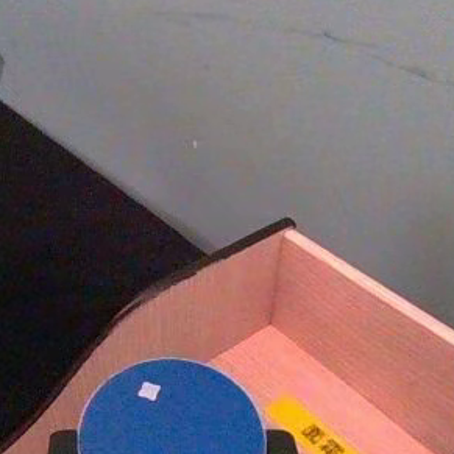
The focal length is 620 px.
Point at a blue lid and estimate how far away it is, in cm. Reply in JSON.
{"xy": [167, 443], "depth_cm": 15.2}
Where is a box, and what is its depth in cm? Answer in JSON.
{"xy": [163, 315], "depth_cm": 23.5}
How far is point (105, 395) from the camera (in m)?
0.160
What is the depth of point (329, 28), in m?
0.304
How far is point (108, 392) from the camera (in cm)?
16.1
